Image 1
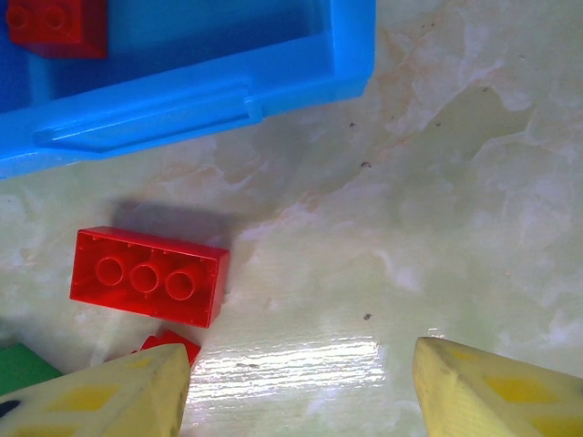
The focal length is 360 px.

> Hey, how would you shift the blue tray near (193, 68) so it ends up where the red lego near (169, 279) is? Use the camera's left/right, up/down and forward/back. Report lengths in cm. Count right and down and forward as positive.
-2.3, +7.3, +4.2
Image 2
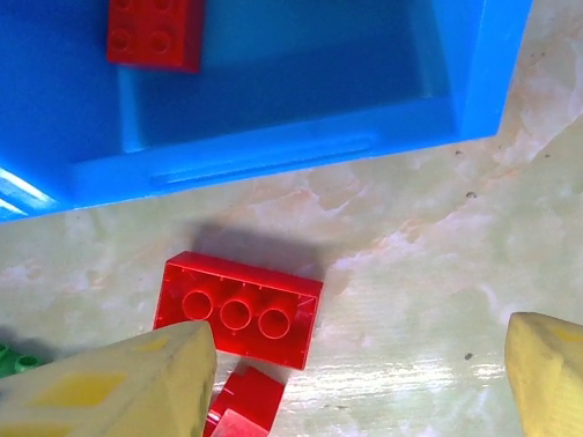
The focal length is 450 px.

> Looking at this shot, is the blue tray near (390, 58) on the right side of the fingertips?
Yes.
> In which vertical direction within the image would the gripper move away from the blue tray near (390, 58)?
down
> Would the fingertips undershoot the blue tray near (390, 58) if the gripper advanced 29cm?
No.
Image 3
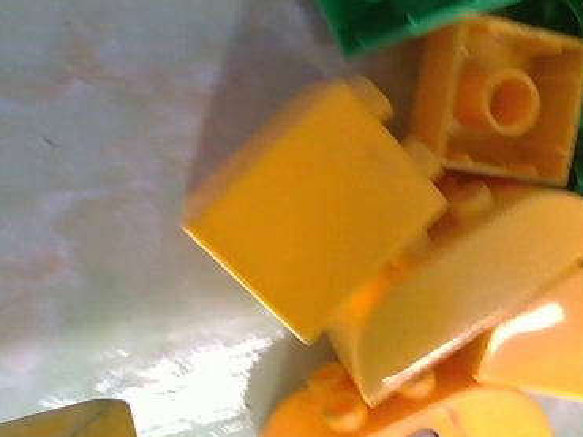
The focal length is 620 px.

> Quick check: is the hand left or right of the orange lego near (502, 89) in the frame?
left
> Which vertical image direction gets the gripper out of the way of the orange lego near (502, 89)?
down
